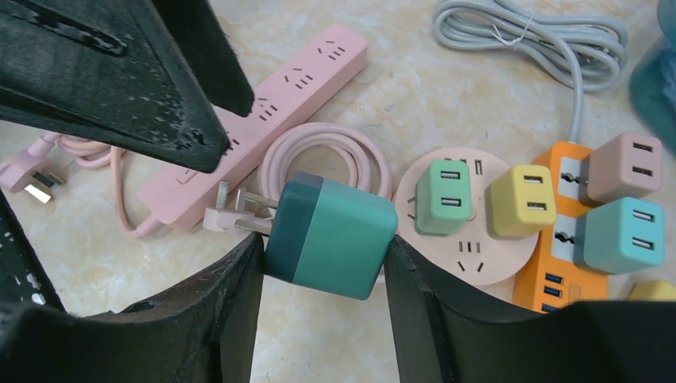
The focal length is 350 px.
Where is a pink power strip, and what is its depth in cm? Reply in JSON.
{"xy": [177, 195], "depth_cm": 25.3}
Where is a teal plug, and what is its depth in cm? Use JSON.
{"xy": [442, 187], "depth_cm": 21.3}
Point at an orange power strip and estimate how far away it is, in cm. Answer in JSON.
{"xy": [552, 283], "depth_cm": 23.6}
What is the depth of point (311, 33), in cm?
34.9
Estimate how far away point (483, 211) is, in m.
0.255
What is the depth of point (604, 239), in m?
0.213
